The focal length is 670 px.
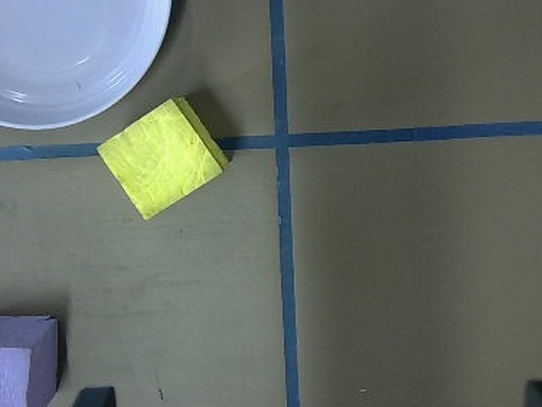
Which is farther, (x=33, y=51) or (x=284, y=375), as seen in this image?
(x=284, y=375)

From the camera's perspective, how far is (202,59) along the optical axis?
481 millimetres

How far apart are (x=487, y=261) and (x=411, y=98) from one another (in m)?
0.137

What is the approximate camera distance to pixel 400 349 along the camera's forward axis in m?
0.522

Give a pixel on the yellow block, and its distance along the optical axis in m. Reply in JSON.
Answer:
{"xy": [162, 159], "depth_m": 0.438}

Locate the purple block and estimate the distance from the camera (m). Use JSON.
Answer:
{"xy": [6, 371], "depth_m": 0.467}

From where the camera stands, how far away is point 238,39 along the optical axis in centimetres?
47.8

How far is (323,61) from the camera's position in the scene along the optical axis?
18.89 inches

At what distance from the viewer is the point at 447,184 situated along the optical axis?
0.496 metres

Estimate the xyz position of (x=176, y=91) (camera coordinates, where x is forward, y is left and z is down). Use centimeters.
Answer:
(48.6, 7.0, -8.2)

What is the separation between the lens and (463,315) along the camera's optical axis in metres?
0.516

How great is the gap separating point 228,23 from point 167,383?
0.918ft

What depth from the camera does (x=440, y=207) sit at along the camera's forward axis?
0.500m

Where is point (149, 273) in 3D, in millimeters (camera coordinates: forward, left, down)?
(514, 93, 53)

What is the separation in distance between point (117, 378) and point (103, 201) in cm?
14.1

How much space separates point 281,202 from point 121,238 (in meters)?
0.125

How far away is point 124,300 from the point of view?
1.702ft
